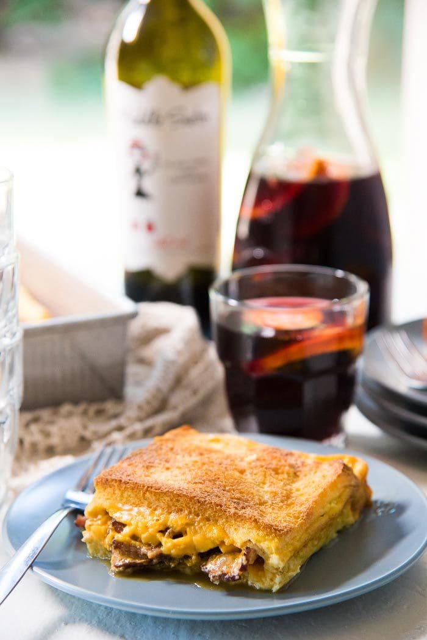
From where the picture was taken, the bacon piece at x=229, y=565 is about 60.8 centimetres away.
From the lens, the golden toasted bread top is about 65.0 centimetres away.
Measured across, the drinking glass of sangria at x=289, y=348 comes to 8.0 centimetres.
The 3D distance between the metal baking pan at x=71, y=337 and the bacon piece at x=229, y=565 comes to 23.7 centimetres.
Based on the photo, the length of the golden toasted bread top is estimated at 12.3 centimetres.
